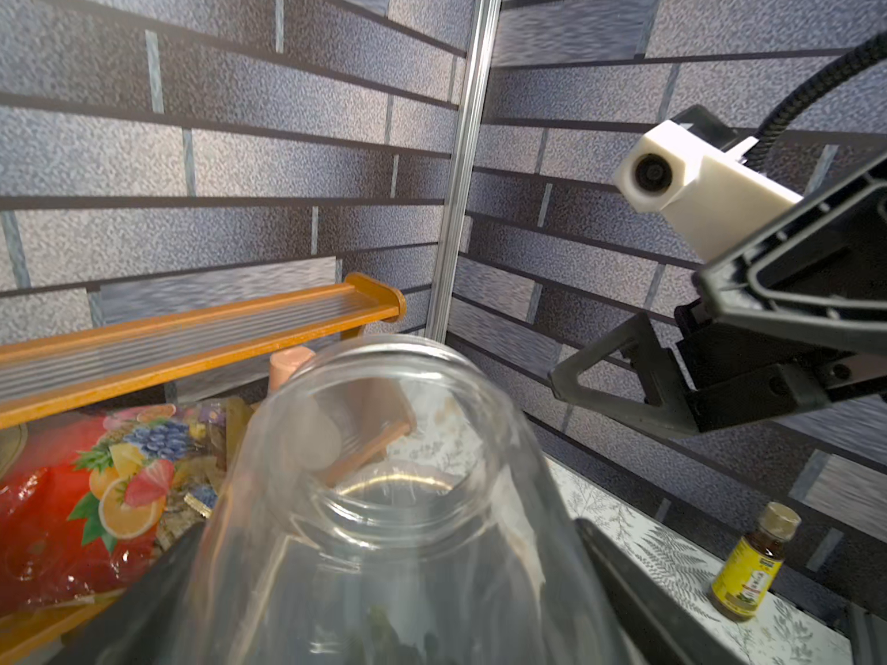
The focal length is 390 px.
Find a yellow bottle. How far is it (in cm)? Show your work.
Position in the image: (749, 567)
Opposite edges: (725, 614), (787, 506)
Apparent size = √((787 − 725)² + (614 − 506)²) = 125 px
Physical size ≈ 15.4 cm
Depth = focal length × physical size ÷ apparent size = 390 × 15.4 ÷ 125 = 48.0 cm
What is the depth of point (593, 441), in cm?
73.5
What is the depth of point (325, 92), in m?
0.567
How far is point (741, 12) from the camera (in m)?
0.492
